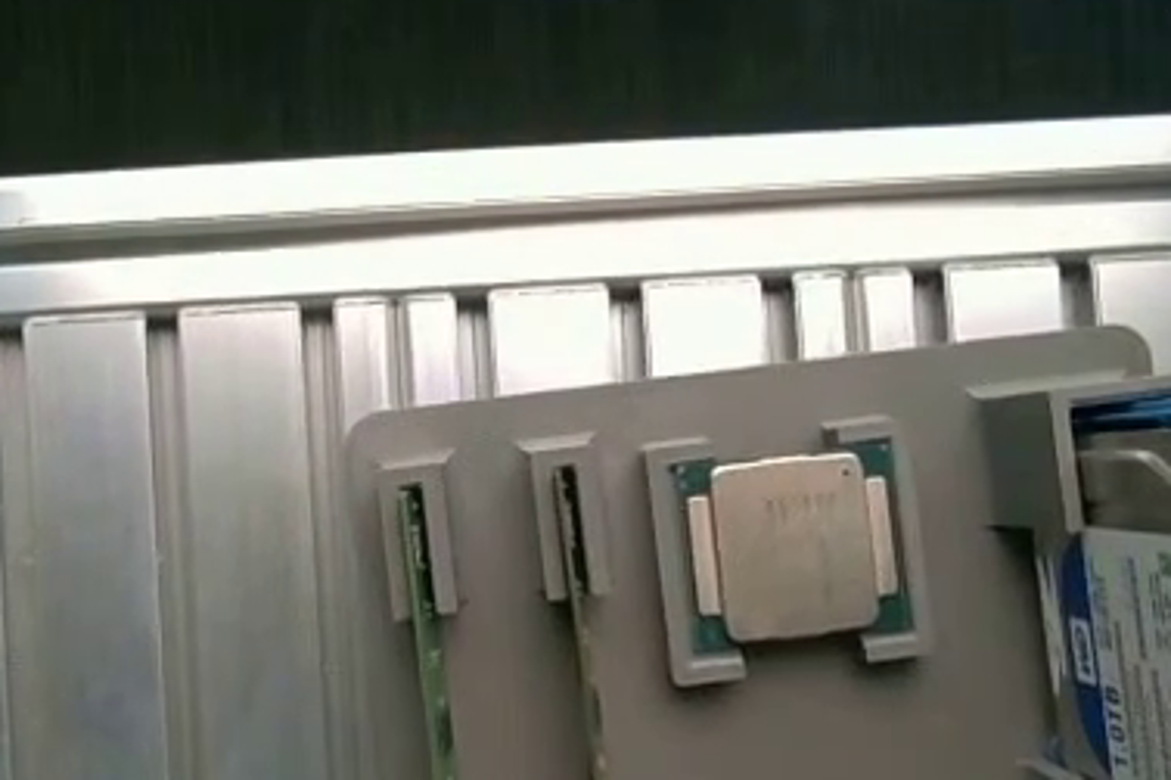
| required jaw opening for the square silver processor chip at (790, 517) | 4 centimeters |
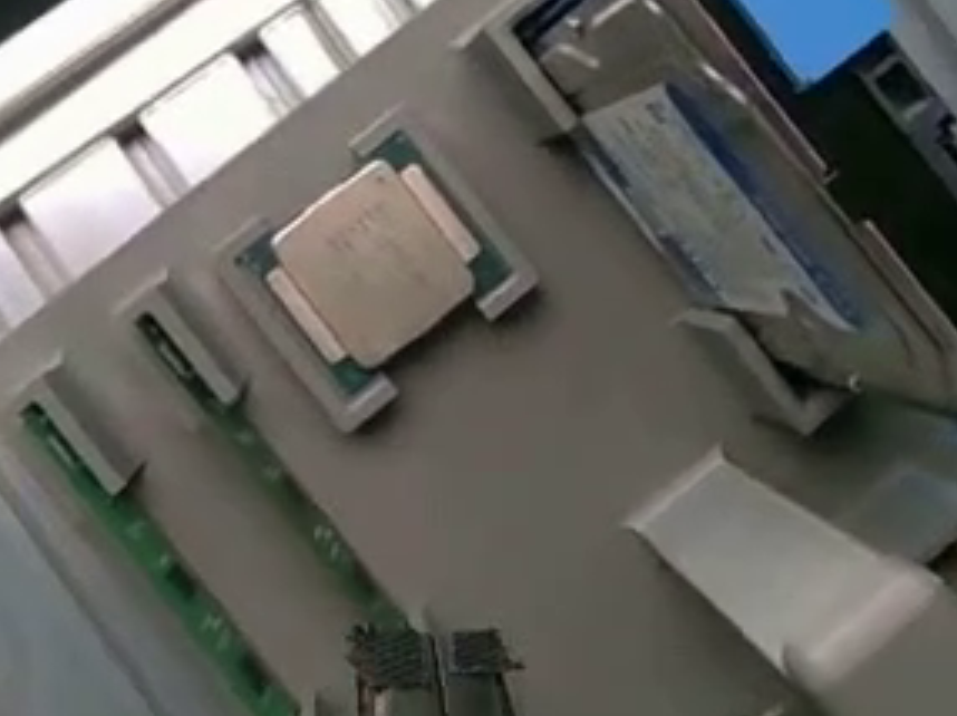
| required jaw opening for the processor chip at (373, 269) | 5 centimeters |
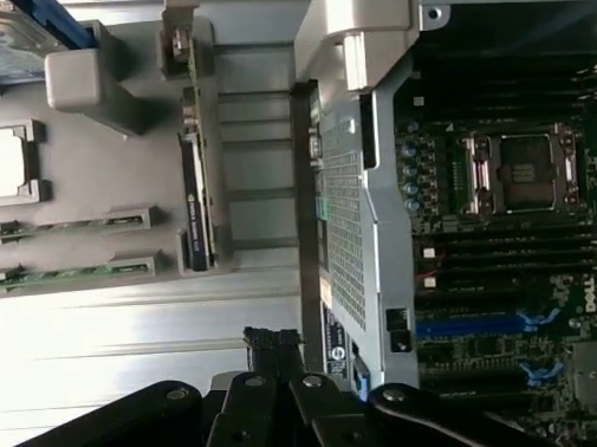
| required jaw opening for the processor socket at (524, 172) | 9 centimeters |
